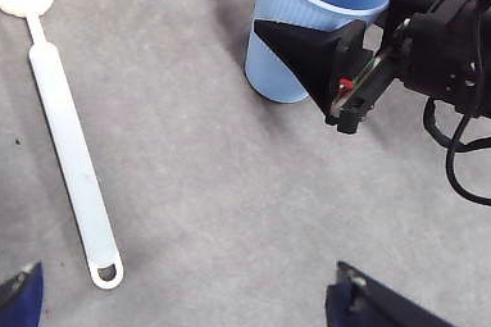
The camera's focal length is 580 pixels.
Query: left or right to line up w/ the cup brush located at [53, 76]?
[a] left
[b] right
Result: [a]
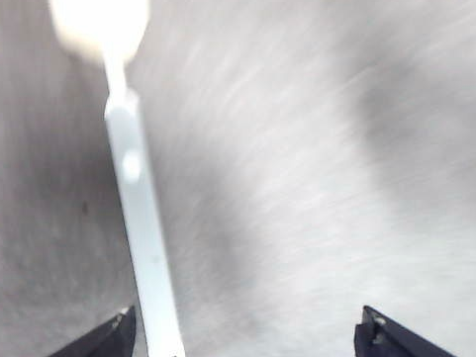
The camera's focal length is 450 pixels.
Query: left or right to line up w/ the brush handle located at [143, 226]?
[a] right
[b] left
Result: [b]
